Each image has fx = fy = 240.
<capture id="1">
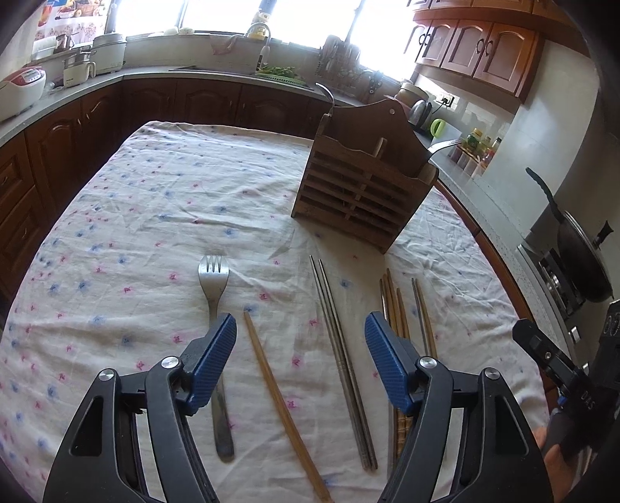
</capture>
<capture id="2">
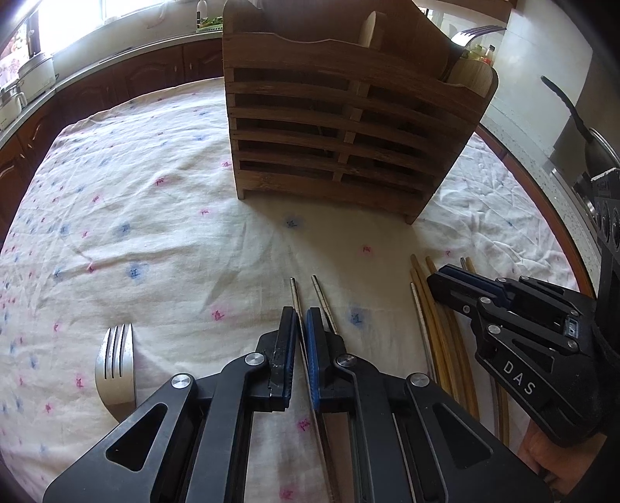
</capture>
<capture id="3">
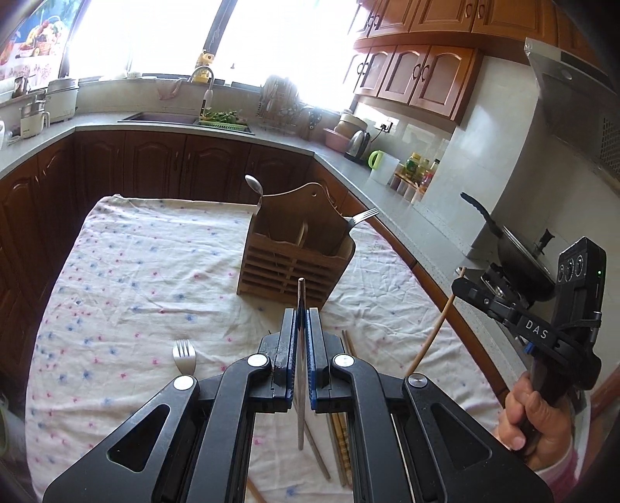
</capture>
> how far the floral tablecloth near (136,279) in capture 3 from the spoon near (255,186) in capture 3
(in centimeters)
Around 23.6 centimeters.
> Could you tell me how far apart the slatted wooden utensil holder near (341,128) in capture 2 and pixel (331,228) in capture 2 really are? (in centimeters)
Best guess: 6.8 centimeters.
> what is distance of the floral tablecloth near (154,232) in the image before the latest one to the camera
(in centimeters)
About 14.4 centimeters from the camera.
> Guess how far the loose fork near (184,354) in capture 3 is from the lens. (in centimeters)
Roughly 24.6 centimeters.
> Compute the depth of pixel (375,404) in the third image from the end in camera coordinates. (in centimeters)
About 17.0 centimeters.
